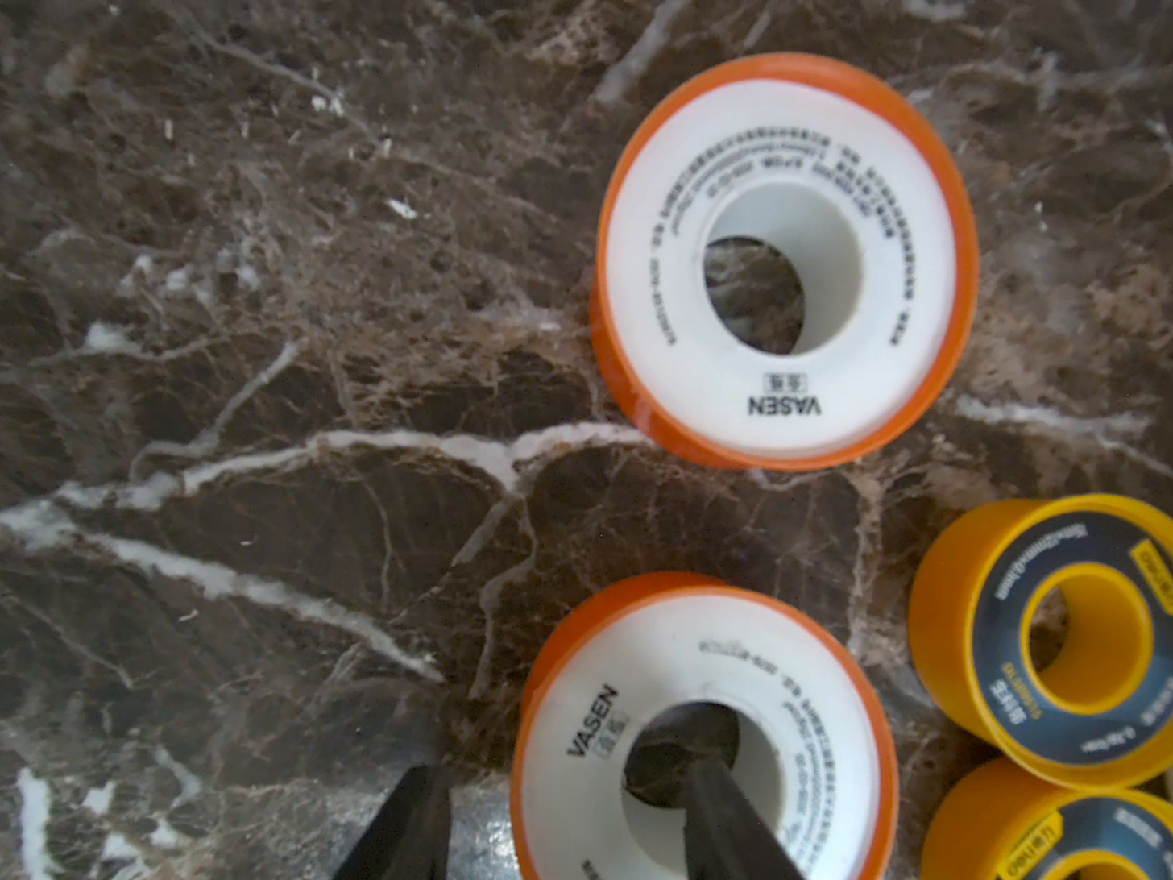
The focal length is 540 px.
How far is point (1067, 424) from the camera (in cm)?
12.8
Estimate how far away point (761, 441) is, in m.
0.102
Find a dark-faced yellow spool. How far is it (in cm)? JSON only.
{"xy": [1104, 716], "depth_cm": 11.1}
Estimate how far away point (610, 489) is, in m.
0.123
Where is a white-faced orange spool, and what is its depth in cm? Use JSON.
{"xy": [787, 152], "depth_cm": 10.2}
